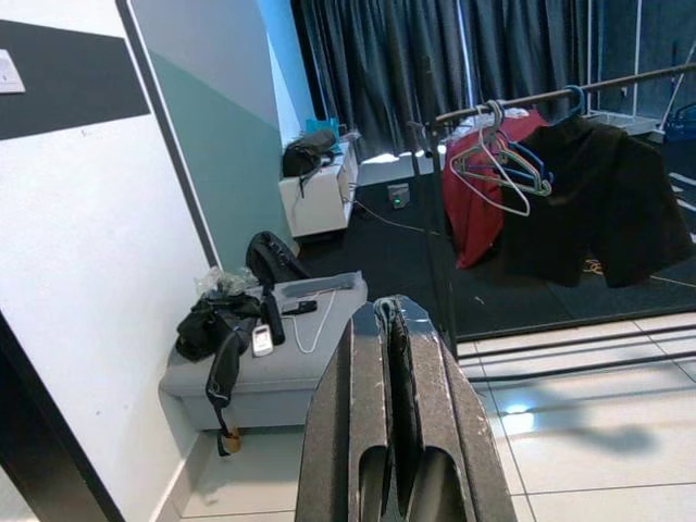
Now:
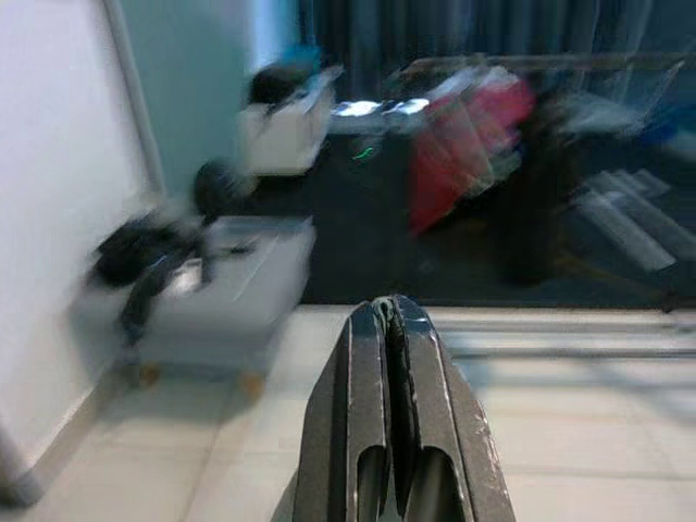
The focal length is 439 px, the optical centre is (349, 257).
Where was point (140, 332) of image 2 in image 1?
[224, 400]
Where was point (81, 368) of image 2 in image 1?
[172, 444]
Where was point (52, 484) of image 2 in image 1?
out of view
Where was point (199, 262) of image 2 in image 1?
[266, 328]
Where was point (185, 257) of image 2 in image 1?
[253, 325]
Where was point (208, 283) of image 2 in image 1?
[279, 345]
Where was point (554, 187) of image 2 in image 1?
[592, 201]
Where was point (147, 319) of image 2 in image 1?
[229, 387]
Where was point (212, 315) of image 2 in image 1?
[289, 374]
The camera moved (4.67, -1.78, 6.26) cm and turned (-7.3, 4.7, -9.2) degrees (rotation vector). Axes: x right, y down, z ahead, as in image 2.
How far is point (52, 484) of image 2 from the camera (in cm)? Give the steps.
Same point in image 1: out of view, so can't triangulate
Depth ≈ 94.6 cm
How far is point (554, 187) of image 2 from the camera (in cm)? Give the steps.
Same point in image 1: (592, 201)
Lens distortion: small
Corrected for the turn = (592, 201) rotated by (7.3, -4.7, 9.2) degrees = (561, 183)
Disparity in x = 561 - 554 = 7 px, too small to triangulate
Depth ≈ 87.0 cm
